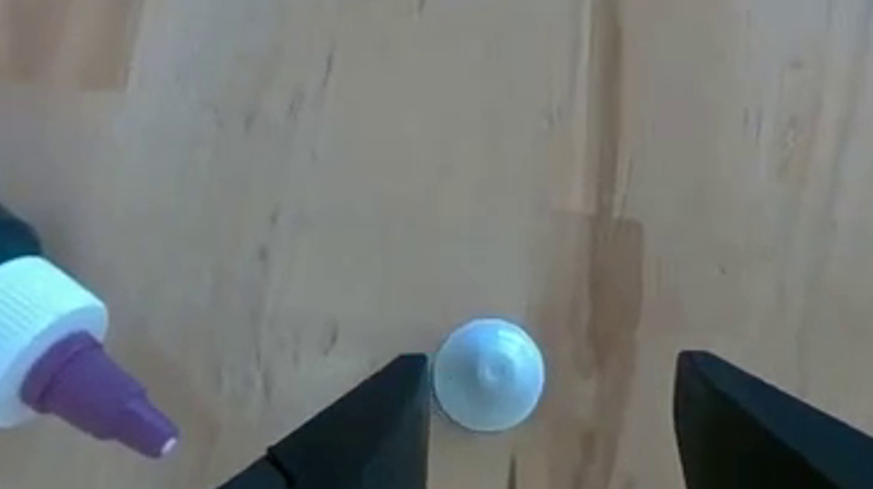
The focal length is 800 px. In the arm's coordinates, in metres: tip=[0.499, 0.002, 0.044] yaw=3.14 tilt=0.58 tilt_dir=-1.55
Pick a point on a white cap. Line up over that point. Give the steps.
White cap: pixel (489, 373)
Where the gripper would land: (551, 410)
Error right in the picture ≈ -0.012 m
Error up in the picture ≈ 0.006 m
Picture right, in the arm's axes = (cos(yaw), sin(yaw)) = (cos(3.14), sin(3.14)) = (-1.000, 0.002)
Picture up, in the arm's axes = (-sin(yaw), cos(yaw)) = (-0.002, -1.000)
Move = error right * picture right + error up * picture up = -0.012 * (-1.000, 0.002) + 0.006 * (-0.002, -1.000) = (0.012, -0.006) m
Target = tip + move = (0.499, 0.002) + (0.012, -0.006) = (0.511, -0.004) m
Length of the move = sqrt(0.012^2 + (-0.006)^2) = 0.013 m
Already lined up (within 0.02 m)? 0.013 < 0.02, so yes
